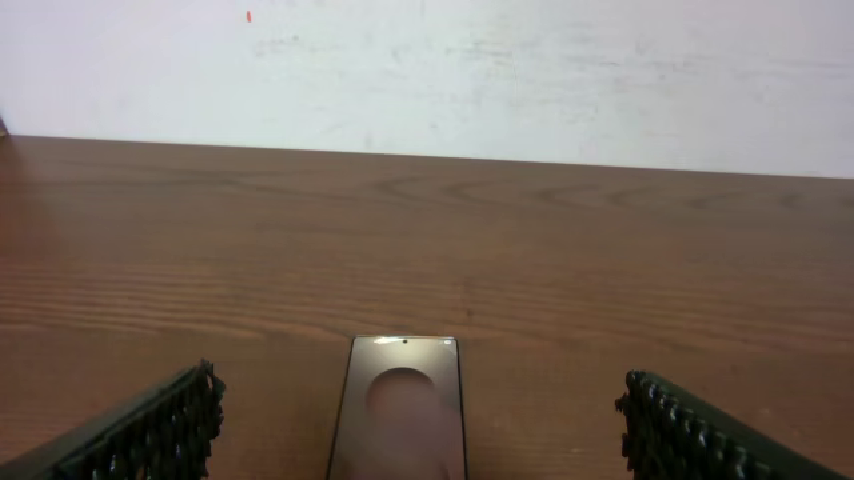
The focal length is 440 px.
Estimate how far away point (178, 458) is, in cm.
8.1
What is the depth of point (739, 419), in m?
0.284
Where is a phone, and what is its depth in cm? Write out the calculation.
Position in the image: (398, 442)
Edge pixels: (340, 408), (462, 408)
Size in pixels = 462 - 340 = 122 px
True size ≈ 7.7 cm
Distance from the camera = focal length * true size / size in pixels = 440 * 7.7 / 122 = 27.8 cm
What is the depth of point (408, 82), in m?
0.554
